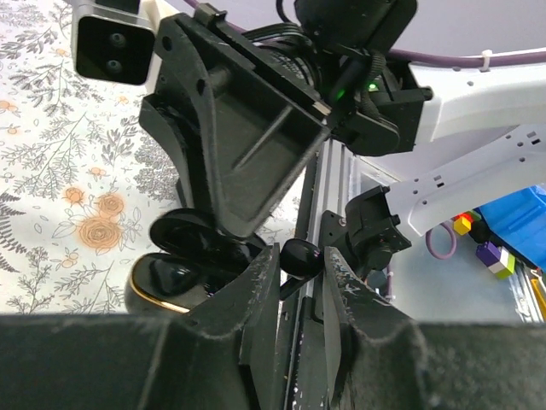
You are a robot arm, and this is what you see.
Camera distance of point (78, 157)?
Approximately 47.2cm.
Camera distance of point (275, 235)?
Approximately 54.4cm.
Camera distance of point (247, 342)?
Approximately 6.5cm.
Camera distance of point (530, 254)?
Approximately 76.8cm.
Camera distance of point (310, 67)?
Approximately 24.5cm.
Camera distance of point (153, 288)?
Approximately 14.2cm.
